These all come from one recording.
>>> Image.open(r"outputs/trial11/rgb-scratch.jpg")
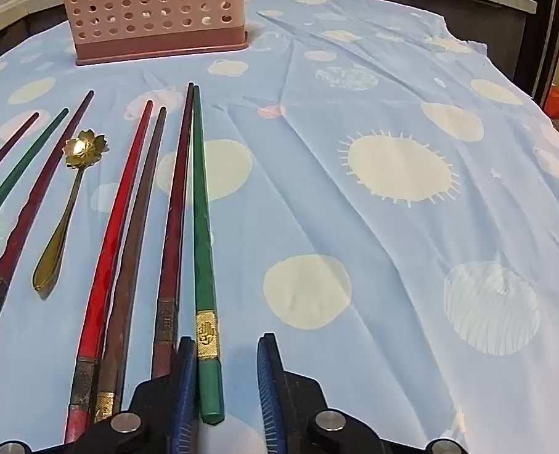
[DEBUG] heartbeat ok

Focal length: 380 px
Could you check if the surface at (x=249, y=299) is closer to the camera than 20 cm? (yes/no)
Yes.
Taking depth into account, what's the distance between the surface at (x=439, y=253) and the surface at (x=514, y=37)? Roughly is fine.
106 cm.
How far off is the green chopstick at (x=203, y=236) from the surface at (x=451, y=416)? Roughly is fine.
12 cm.
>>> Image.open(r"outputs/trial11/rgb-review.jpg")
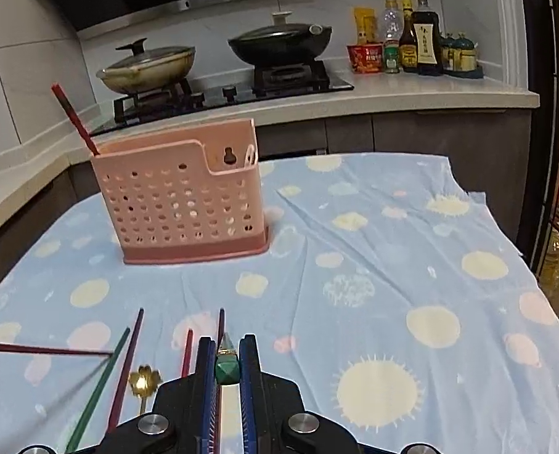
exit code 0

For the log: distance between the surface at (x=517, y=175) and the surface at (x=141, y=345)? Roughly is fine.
112 cm.
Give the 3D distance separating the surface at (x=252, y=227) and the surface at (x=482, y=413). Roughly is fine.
30 cm.
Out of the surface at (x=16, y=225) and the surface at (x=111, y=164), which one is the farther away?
The surface at (x=16, y=225).
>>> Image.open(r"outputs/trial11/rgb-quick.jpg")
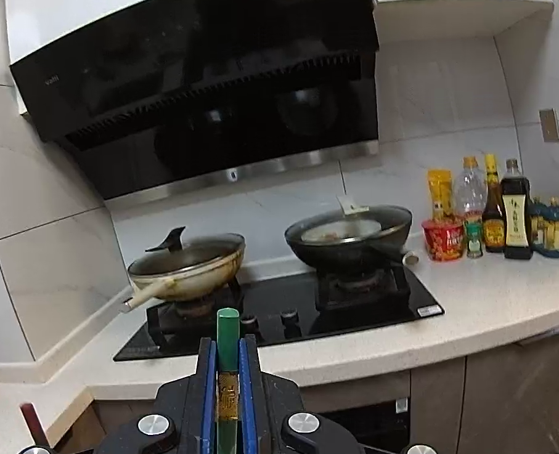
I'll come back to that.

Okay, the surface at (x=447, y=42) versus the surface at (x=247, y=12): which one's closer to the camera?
The surface at (x=247, y=12).
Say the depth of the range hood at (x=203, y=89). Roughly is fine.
85 cm.
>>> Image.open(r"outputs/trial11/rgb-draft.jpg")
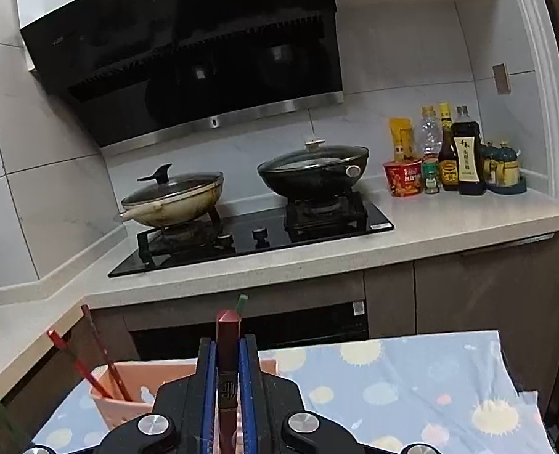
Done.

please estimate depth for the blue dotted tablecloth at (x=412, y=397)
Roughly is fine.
44 cm.
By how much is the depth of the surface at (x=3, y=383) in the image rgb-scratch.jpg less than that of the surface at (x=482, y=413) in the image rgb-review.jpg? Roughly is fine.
12 cm.
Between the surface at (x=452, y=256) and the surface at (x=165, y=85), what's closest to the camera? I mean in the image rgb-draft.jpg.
The surface at (x=452, y=256).
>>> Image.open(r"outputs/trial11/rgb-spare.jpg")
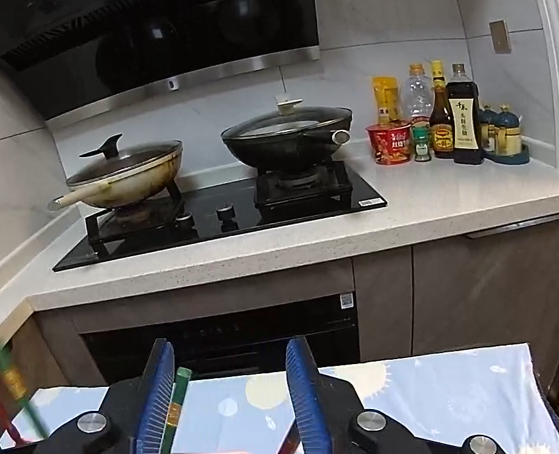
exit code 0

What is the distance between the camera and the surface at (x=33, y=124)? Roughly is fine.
101 cm.
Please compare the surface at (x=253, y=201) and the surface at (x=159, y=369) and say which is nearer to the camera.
The surface at (x=159, y=369).
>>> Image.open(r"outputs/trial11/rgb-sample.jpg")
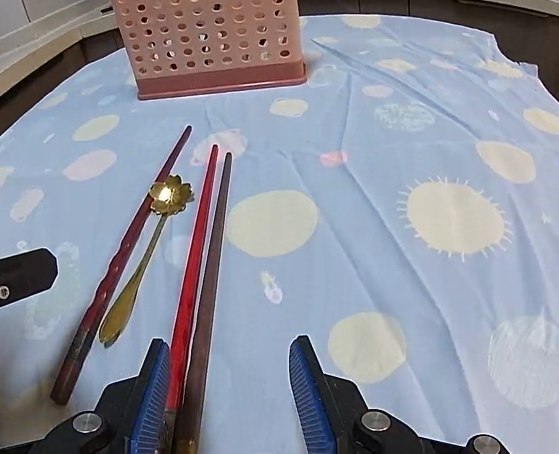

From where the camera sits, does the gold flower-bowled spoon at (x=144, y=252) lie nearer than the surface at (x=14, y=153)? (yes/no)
Yes.
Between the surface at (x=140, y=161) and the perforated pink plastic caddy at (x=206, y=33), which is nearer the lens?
The surface at (x=140, y=161).
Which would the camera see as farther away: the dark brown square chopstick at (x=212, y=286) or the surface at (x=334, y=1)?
The surface at (x=334, y=1).
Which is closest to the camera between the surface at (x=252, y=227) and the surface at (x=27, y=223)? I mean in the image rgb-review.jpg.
The surface at (x=252, y=227).
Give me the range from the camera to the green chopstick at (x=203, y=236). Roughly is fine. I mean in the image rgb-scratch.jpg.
16 cm.
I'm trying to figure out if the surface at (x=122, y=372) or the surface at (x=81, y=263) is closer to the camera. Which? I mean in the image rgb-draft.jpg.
The surface at (x=122, y=372).
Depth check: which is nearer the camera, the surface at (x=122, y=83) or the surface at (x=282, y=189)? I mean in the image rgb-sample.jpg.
The surface at (x=282, y=189).
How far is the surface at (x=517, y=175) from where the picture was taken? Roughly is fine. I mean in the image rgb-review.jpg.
99 cm.
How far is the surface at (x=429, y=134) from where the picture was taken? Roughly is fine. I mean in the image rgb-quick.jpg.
114 cm.
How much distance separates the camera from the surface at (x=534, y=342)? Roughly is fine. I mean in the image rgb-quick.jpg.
64 cm.
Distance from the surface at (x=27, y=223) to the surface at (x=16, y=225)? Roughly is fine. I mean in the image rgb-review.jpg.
4 cm.
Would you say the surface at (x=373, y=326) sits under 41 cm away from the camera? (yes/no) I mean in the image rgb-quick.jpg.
No.
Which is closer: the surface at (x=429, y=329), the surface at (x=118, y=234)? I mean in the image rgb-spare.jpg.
The surface at (x=429, y=329).
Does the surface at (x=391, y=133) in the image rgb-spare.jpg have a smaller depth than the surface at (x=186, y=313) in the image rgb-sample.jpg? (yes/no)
No.
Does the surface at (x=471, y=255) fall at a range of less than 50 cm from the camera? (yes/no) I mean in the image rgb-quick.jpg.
No.
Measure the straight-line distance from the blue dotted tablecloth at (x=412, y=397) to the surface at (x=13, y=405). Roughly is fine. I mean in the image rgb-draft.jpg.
69 cm.
